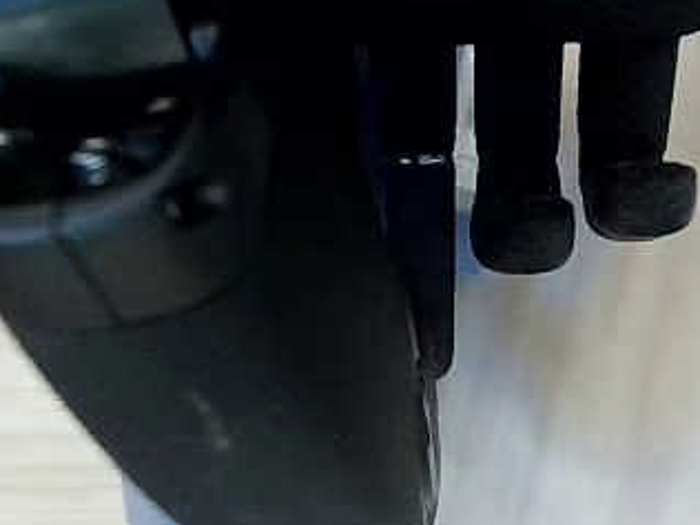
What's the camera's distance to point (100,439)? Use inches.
2.9 inches.
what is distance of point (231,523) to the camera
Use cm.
8.8 centimeters.
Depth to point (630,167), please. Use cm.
12.4 centimeters.
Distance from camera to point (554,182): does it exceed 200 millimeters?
No.
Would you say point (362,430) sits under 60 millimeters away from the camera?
No.
